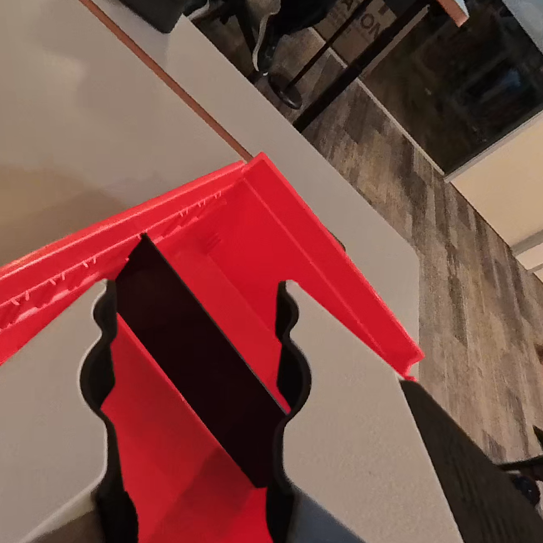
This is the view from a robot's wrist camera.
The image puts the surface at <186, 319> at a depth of 11.0 inches.
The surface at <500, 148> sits 157.2 inches from the camera.
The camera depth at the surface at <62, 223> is 12.8 inches.
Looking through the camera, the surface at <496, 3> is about 139.1 inches away.
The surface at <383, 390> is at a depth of 3.6 inches.
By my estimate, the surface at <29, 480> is 2.5 inches from the camera.
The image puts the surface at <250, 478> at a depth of 12.4 inches.
